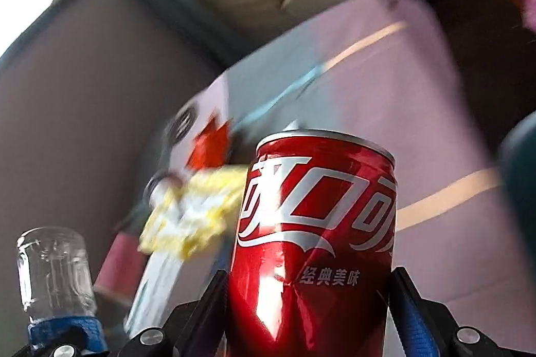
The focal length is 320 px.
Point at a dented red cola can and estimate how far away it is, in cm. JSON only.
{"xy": [317, 220], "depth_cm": 9.4}
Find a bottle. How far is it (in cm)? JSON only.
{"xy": [54, 269], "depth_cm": 17.7}
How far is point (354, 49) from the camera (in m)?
0.322
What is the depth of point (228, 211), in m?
0.248
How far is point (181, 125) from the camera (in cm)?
50.4
